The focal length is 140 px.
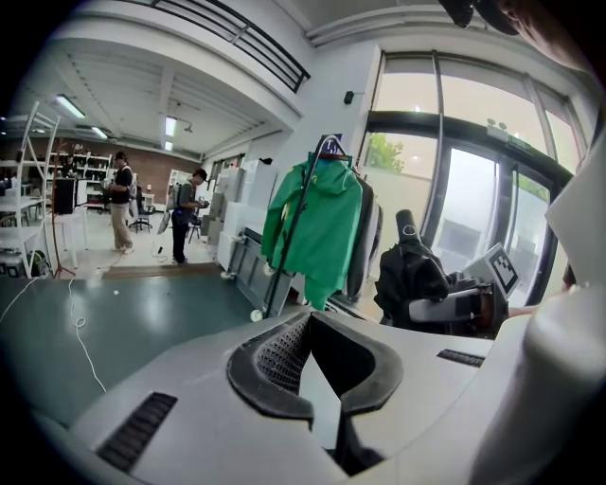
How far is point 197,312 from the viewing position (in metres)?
1.111

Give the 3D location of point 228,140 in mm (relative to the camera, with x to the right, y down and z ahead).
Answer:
(-2203, -2886, 3291)

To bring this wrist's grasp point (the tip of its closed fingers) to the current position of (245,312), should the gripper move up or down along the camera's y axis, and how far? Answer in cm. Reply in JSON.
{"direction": "down", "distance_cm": 68.3}

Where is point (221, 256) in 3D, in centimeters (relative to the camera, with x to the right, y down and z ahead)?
(-135.6, 23.5, 208.6)

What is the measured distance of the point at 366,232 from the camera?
2.263 ft

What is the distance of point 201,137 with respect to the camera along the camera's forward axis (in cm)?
309.3

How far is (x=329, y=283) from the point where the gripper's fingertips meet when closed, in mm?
605

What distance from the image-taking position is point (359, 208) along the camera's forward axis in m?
0.675

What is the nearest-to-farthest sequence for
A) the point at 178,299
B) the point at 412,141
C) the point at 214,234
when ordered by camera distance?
the point at 178,299 → the point at 412,141 → the point at 214,234

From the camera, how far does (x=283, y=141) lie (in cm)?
205.3

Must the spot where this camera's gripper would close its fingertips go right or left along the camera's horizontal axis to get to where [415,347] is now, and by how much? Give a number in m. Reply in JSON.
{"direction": "right", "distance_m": 0.045}

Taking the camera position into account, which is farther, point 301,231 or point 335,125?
point 335,125

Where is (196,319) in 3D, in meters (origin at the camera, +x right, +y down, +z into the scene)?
(-0.999, 0.716, 1.022)

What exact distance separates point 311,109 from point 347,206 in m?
2.157

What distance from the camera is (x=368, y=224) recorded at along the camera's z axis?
0.688 m

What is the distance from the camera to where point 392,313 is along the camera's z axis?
0.494 ft

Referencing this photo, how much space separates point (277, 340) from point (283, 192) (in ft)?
2.556

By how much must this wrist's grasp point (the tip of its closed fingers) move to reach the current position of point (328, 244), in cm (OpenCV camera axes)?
(10.3, -3.7, 59.5)

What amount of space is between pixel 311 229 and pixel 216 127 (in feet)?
12.914

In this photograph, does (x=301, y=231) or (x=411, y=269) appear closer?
(x=411, y=269)

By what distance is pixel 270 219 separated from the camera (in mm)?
813

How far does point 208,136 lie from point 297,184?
445.4 centimetres

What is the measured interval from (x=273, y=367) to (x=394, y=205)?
184.1cm

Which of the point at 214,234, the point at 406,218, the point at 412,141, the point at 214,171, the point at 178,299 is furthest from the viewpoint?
the point at 214,171

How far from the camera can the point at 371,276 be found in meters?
1.736

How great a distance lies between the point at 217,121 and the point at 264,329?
401.8cm

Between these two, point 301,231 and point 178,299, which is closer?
point 301,231
